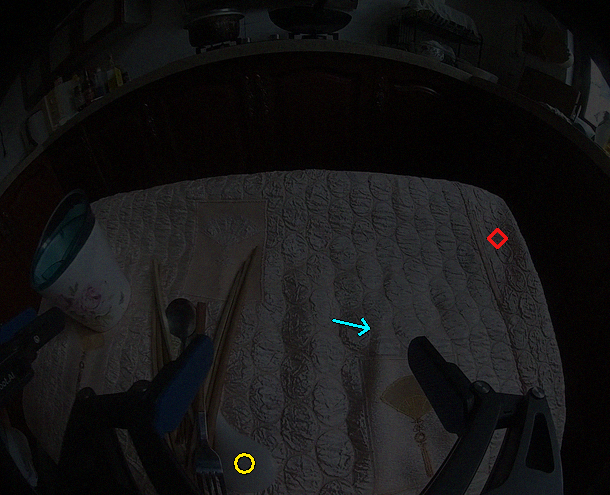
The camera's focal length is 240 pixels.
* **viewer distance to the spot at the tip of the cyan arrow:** 0.216 m
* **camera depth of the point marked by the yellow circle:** 0.137 m
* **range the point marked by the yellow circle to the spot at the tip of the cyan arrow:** 0.169 m
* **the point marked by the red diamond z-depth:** 0.259 m
